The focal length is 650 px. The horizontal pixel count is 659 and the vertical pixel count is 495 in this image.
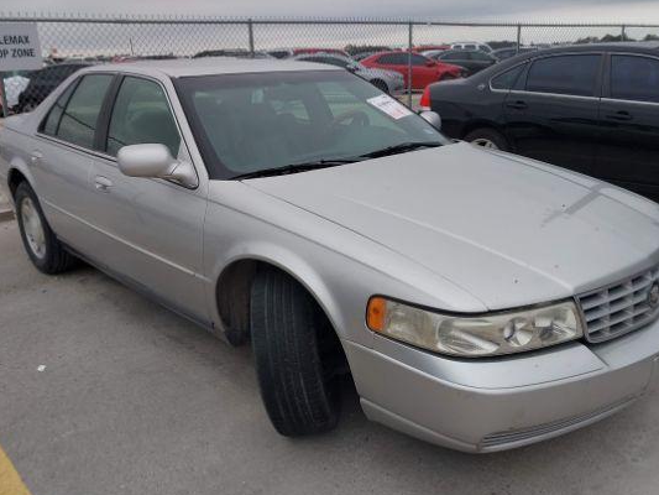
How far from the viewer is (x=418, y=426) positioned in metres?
2.20

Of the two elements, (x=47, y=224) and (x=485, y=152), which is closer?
(x=485, y=152)

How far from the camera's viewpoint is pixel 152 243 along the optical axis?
327cm

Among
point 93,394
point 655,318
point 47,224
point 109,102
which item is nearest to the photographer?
point 655,318

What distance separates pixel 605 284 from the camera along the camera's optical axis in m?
2.23

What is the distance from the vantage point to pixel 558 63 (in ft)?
20.2

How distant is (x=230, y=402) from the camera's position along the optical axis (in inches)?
121

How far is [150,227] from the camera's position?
3261mm

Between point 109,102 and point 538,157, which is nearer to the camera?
point 109,102

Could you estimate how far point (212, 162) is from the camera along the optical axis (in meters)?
2.99

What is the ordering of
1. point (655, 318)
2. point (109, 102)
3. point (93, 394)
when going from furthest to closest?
point (109, 102), point (93, 394), point (655, 318)

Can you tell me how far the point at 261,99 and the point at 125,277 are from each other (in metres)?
1.27

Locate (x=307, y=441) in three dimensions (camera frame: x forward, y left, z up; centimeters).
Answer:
(275, 9, -82)

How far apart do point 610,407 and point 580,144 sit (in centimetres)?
417

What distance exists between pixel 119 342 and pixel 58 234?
43.3 inches

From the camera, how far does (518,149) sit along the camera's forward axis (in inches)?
251

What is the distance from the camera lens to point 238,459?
2654 mm

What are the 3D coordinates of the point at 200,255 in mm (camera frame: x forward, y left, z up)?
(2943, 575, -36)

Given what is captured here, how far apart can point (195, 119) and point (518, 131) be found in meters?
4.04

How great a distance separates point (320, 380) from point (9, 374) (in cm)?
188

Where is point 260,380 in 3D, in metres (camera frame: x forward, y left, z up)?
(2.60, 0.27, -0.53)

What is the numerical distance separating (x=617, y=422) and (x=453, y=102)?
4598 mm
